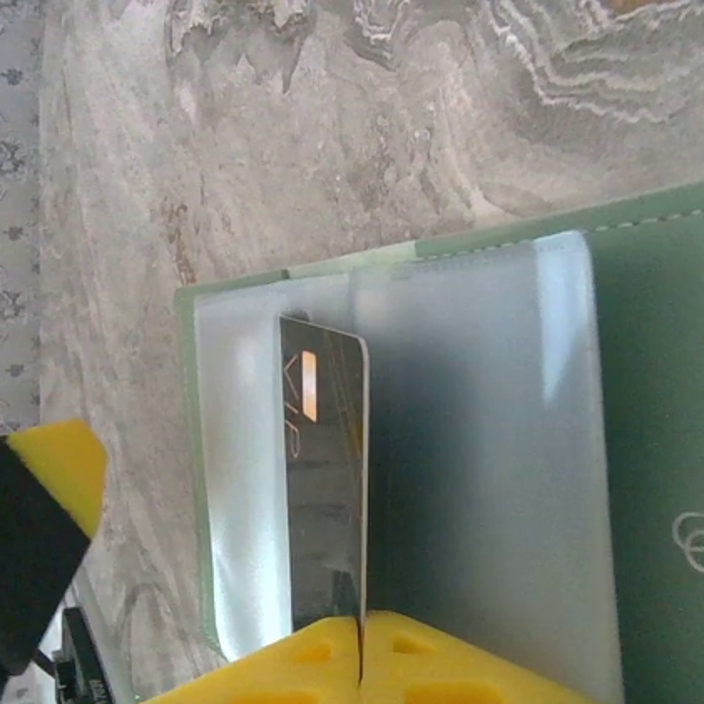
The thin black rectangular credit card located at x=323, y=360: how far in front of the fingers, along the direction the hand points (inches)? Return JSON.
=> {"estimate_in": 1.0}
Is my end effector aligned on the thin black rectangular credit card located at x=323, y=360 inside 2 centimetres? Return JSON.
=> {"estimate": false}
